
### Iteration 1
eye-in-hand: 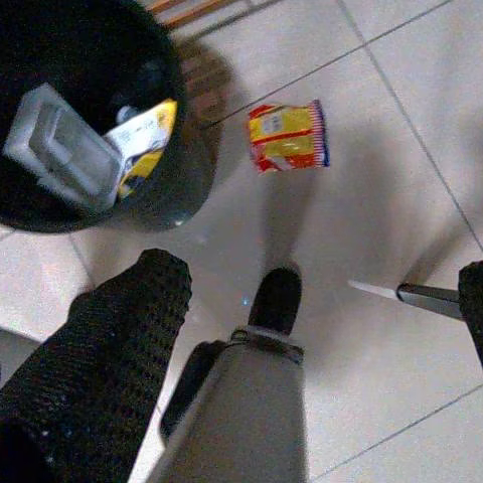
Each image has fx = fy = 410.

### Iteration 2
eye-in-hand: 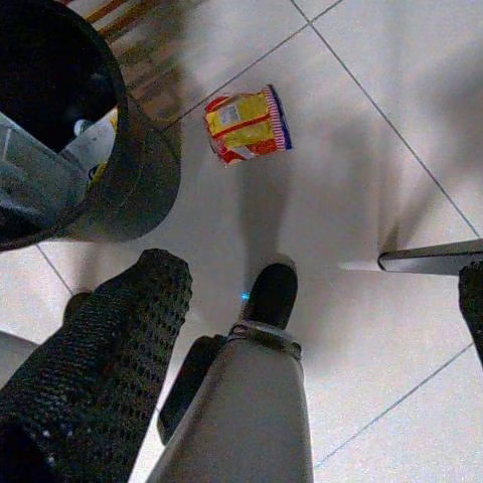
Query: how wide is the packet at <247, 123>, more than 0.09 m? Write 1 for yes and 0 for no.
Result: 1
